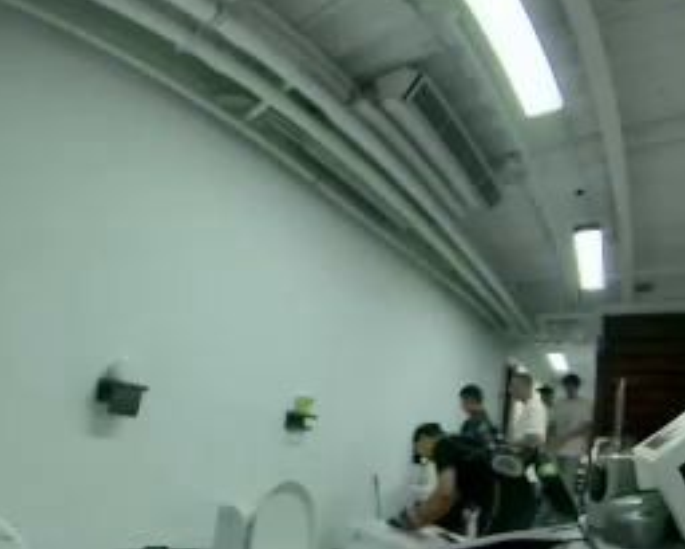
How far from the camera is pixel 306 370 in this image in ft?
7.961

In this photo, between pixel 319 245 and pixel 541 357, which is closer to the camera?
pixel 319 245

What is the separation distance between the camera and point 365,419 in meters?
2.967

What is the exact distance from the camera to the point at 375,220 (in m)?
3.211

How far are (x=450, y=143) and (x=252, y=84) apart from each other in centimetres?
122.4

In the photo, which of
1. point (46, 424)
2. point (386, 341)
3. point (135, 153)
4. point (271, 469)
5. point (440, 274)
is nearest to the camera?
point (46, 424)

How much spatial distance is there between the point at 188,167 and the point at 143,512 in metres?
1.642

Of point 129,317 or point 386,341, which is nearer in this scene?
point 129,317

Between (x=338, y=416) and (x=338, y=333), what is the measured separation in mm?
551

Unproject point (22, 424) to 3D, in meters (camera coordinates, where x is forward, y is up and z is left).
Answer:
(1.032, -0.509, 1.077)

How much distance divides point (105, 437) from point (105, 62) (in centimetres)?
168.1

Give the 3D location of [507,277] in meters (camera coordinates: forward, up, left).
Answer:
(4.985, 0.004, -1.887)

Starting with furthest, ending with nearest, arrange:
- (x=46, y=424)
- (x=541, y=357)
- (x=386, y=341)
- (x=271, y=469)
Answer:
(x=541, y=357) > (x=386, y=341) > (x=271, y=469) > (x=46, y=424)

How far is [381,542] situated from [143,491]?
4.959ft

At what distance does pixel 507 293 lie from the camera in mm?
4623

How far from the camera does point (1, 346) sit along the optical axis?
3.351ft

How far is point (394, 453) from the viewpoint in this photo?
3338mm

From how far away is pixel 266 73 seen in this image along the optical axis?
1.927m

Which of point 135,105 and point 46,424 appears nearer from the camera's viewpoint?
point 46,424

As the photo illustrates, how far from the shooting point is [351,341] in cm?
288.9

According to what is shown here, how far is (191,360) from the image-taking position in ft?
5.659

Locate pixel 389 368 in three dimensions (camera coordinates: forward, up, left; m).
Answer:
(3.327, -0.725, -0.388)

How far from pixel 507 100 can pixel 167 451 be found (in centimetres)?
241.1
